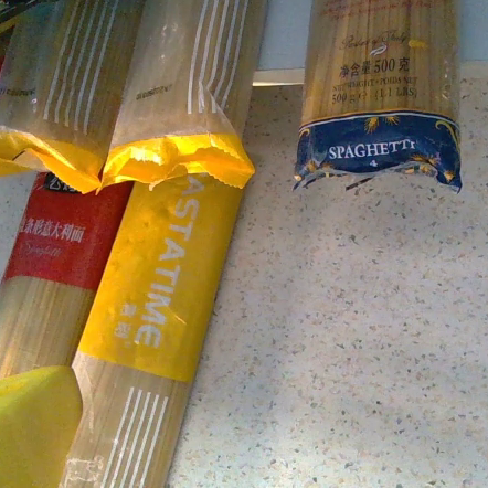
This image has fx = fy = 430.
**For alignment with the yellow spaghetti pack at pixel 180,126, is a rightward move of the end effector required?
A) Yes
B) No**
B

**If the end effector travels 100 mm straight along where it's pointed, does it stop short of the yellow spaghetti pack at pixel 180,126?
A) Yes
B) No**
A

